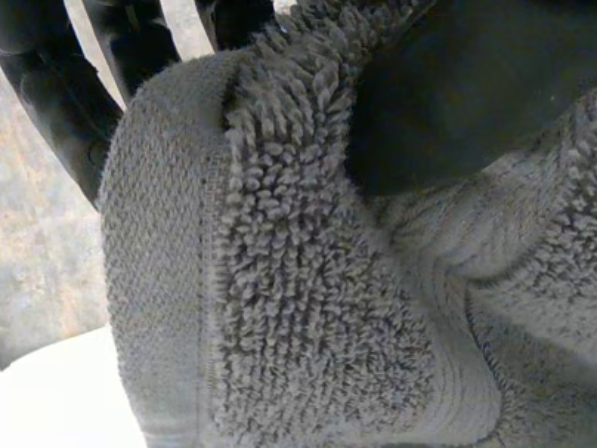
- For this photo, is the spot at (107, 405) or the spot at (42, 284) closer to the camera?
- That would be the spot at (107, 405).
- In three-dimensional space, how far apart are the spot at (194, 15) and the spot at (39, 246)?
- It comes to 30.7 centimeters.
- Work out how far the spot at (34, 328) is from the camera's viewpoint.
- I'd estimate 64.9 centimeters.
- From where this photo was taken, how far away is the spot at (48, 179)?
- Somewhere near 63.1 centimeters.
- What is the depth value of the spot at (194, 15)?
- Its depth is about 63.8 centimeters.
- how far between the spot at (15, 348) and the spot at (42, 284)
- They're about 7.7 centimeters apart.
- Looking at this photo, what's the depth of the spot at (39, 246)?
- Roughly 63.9 centimeters.
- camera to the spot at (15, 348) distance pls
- Maybe 64.4 centimeters.
